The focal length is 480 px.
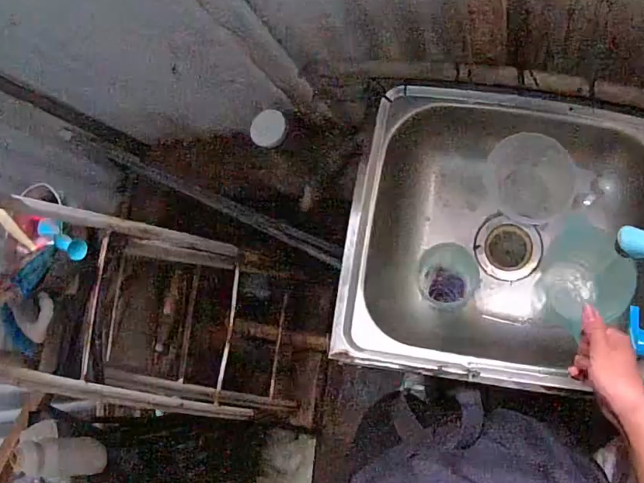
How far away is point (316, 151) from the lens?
3.905 feet

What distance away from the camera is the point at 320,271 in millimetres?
1317

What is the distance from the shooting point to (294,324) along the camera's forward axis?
132.2cm

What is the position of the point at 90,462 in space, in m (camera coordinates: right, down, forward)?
(-0.562, 0.467, 0.930)

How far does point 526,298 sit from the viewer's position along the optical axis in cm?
70.9

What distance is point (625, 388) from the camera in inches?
15.51

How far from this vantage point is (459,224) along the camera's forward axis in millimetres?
752

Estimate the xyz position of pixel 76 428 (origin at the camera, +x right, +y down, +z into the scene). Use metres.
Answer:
(-0.603, 0.399, 0.965)

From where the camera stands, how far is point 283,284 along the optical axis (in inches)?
51.38

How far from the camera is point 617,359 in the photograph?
42.0 cm

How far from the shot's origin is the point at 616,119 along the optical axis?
62.5cm
